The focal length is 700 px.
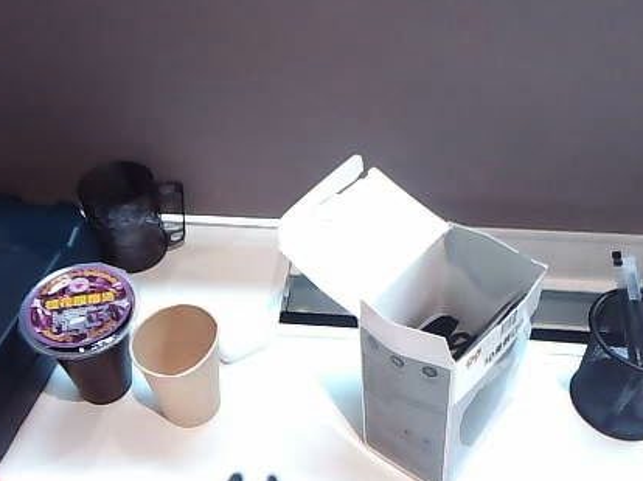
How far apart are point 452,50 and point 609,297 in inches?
9.93

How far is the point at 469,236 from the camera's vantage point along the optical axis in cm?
54.4

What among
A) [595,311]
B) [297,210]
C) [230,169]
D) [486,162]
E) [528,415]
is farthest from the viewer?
[230,169]

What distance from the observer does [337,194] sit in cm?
56.2

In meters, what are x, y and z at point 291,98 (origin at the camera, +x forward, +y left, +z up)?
(0.681, 0.029, 0.138)

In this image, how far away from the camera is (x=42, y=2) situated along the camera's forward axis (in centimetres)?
63.8

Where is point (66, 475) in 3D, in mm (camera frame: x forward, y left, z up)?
(608, 217, -200)

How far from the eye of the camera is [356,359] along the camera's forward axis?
2.242ft

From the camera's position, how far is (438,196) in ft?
2.44

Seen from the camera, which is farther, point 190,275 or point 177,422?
point 190,275

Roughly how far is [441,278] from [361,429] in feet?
0.51

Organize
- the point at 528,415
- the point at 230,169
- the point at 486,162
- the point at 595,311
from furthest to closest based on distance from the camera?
the point at 230,169 → the point at 486,162 → the point at 528,415 → the point at 595,311

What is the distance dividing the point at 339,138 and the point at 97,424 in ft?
1.16

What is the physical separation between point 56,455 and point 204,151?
32.4 cm

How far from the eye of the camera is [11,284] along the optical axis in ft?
2.13

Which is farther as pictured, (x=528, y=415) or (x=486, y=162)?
(x=486, y=162)

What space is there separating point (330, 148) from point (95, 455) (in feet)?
1.19

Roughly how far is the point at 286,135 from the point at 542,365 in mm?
334

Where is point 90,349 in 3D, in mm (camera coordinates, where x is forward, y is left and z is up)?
(564, 183, -87)

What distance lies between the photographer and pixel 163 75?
67.9 cm

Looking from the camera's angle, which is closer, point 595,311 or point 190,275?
point 595,311

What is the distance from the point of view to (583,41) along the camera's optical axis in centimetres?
60.4

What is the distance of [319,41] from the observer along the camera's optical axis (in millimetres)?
633
